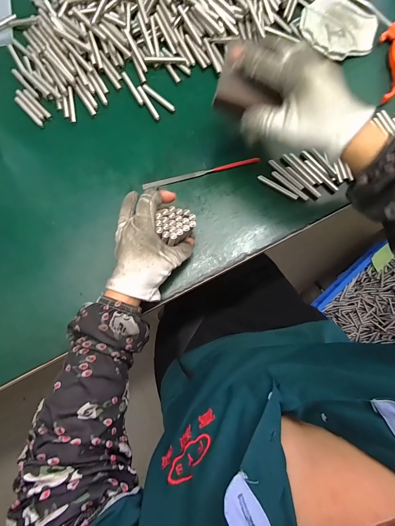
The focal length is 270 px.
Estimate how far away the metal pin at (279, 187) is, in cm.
35.7
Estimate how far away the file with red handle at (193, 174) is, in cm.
36.2
